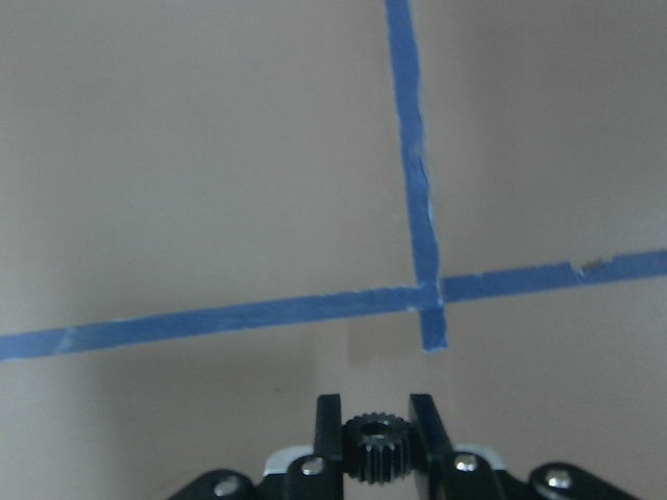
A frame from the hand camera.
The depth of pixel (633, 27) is 0.196 metres.
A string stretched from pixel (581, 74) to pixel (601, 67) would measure 0.009 metres.
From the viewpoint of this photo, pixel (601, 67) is 0.198 metres away.
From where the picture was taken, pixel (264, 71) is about 0.195 metres away.
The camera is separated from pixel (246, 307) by 0.206 metres.
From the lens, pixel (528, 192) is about 0.203 metres away.
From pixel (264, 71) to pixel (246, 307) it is 0.098 metres.
